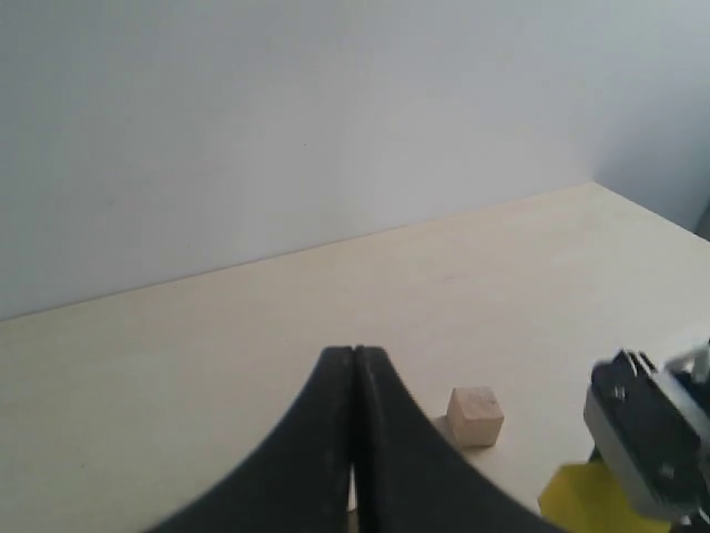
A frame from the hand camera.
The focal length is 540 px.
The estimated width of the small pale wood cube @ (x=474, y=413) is six centimetres.
